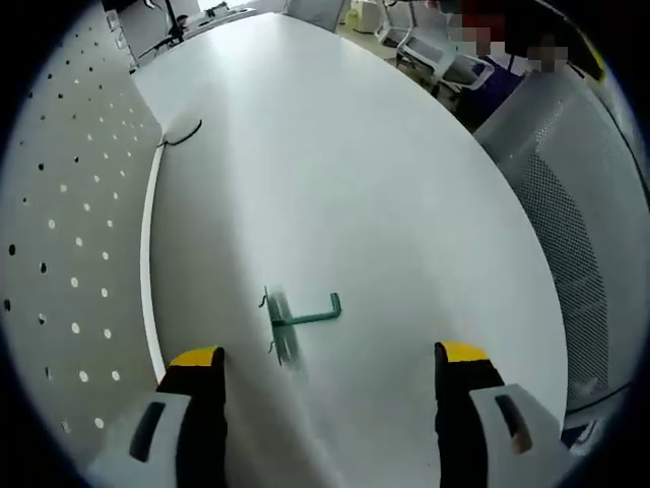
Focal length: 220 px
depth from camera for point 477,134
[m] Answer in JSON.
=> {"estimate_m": 0.184}
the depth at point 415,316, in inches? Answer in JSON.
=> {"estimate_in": 4.8}
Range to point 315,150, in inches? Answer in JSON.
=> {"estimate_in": 6.6}
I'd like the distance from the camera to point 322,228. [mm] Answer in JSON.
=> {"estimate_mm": 144}
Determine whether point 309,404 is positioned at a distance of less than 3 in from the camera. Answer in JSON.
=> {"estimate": false}
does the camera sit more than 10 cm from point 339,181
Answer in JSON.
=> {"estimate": true}
